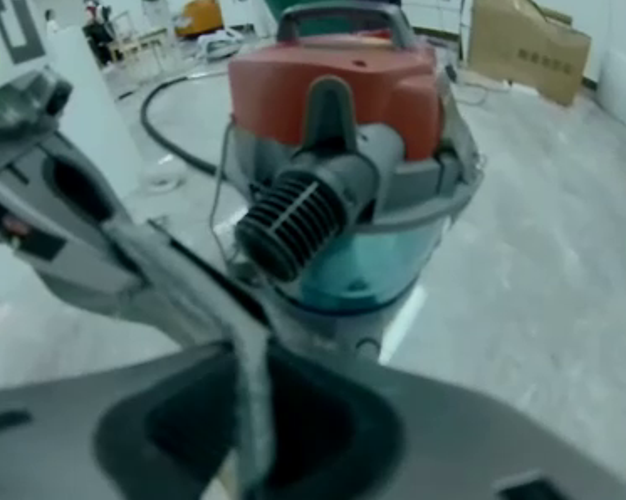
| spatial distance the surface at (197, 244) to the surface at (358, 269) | 48.4 cm. |
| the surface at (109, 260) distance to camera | 10.7 cm. |
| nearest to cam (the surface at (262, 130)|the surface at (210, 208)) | The surface at (262, 130). |
